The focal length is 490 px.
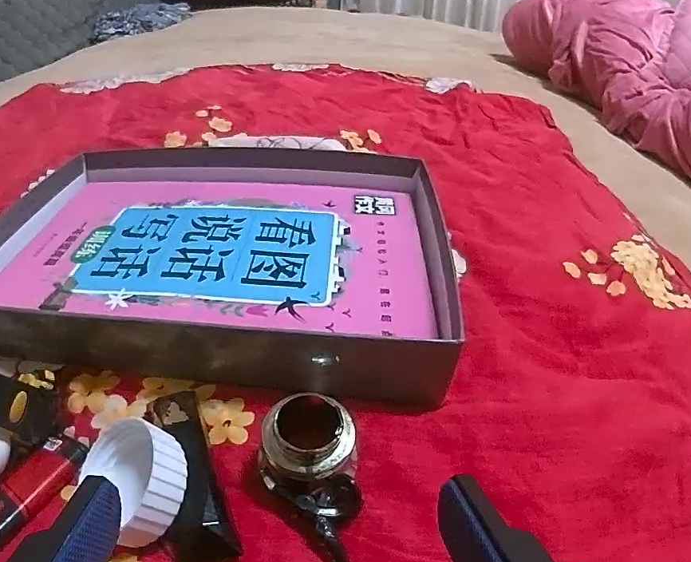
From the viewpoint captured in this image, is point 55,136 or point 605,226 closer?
point 605,226

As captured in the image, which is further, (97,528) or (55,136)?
(55,136)

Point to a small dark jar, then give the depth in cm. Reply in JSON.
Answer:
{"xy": [309, 442], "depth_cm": 18.0}

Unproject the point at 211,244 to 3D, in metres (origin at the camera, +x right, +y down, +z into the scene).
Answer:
(-0.089, -0.025, 0.320)

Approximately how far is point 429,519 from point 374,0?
291.0cm

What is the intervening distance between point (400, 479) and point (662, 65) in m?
0.920

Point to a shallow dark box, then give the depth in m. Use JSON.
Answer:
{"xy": [213, 354], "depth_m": 0.217}

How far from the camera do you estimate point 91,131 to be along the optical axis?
0.507m

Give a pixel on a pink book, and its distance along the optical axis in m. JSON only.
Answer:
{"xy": [213, 267], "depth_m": 0.299}

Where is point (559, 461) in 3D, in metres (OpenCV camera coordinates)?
(0.102, 0.080, 0.203)

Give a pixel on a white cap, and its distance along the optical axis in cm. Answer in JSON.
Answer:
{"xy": [145, 470], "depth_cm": 16.3}

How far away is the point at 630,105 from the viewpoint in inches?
26.94

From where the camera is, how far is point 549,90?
0.882m

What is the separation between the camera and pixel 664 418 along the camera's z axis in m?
0.229

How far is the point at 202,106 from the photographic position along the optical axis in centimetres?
52.4

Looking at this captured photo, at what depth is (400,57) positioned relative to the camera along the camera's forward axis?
952mm

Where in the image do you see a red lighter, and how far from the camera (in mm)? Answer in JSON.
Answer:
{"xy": [13, 502], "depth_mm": 153}

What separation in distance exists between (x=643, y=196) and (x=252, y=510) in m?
0.573

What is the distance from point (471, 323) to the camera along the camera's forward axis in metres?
0.278

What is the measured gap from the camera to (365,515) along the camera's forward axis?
0.180 meters

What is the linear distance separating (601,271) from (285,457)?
289 millimetres

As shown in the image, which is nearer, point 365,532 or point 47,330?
point 365,532

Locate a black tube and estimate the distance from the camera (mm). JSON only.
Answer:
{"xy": [205, 506], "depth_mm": 161}
